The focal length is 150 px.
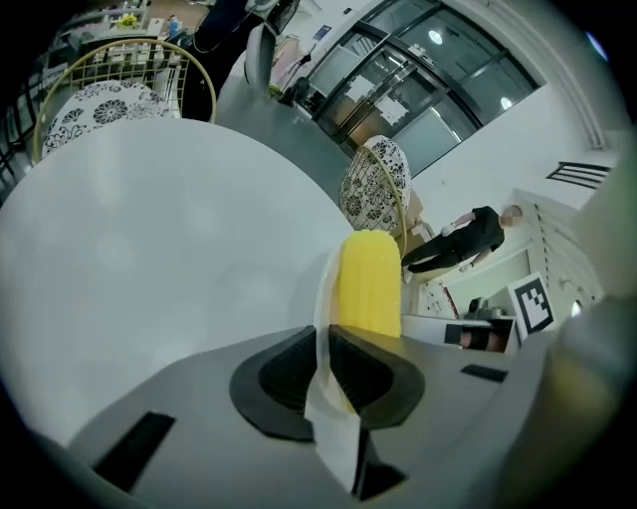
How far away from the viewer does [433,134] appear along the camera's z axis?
190.7cm

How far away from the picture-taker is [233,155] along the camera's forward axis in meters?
0.159

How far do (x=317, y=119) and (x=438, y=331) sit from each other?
4.077 m

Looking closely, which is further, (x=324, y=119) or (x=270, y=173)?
(x=324, y=119)

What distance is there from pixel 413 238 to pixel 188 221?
7.484 feet

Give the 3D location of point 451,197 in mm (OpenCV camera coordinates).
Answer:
(2323, -990, 2059)

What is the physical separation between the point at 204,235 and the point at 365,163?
0.557 m

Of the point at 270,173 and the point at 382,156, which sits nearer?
the point at 270,173

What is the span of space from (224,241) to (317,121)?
4.003 meters

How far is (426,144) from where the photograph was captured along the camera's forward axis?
2.057m

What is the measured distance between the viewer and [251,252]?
0.136 m

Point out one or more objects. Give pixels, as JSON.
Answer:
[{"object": "corn", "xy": [369, 282]}]

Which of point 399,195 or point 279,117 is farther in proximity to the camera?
point 279,117

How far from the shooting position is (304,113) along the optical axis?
2.584m

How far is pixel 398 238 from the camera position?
1967 mm

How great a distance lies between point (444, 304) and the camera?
277.2cm

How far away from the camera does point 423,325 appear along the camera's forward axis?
0.436 feet

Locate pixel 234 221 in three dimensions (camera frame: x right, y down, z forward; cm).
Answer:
(-8.4, -3.2, 13.7)
